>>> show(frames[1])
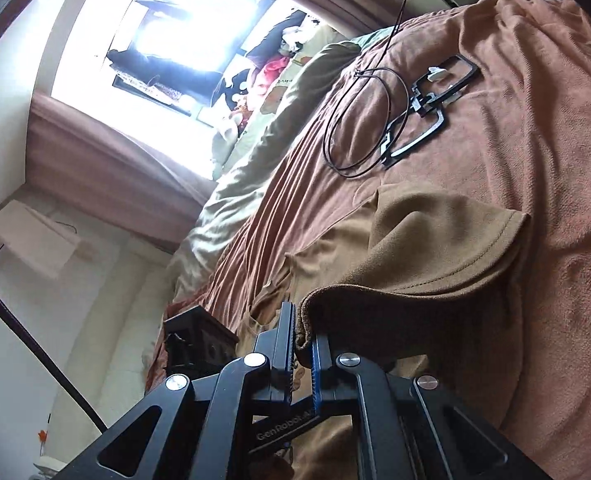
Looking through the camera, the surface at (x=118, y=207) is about 159.8 cm away.
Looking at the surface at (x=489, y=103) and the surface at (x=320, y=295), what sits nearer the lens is the surface at (x=320, y=295).
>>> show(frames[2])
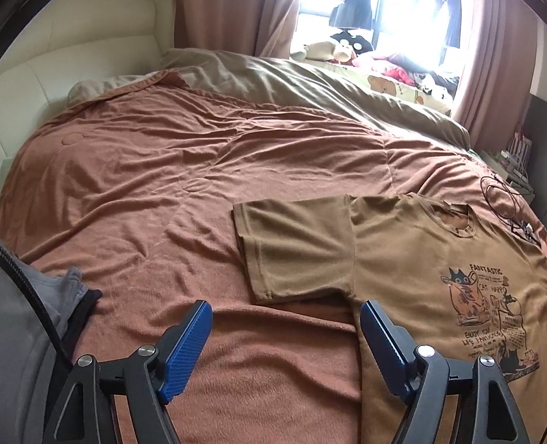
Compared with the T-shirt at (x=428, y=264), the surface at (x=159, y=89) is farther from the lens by 30.4 cm.
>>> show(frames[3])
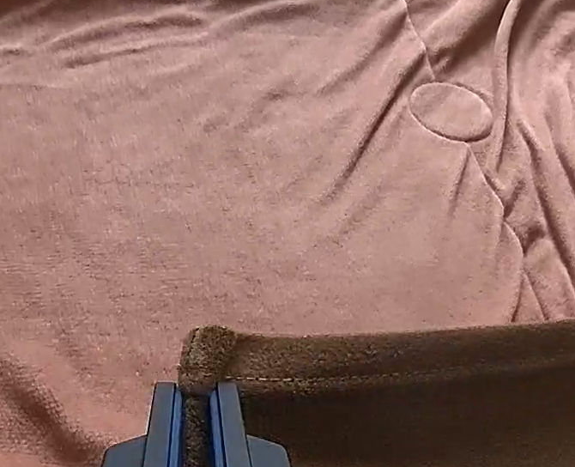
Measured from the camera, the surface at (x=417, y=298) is 21.4 cm away.
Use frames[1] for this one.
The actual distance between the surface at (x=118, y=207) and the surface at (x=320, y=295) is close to 200.5 cm.
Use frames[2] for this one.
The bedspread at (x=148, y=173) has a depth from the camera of 39.7 cm.
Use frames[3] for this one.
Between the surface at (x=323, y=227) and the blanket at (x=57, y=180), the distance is 12.0 cm.
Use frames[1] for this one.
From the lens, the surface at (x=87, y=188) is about 146.9 cm away.
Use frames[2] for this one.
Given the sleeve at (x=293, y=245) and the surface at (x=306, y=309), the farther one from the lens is the sleeve at (x=293, y=245).
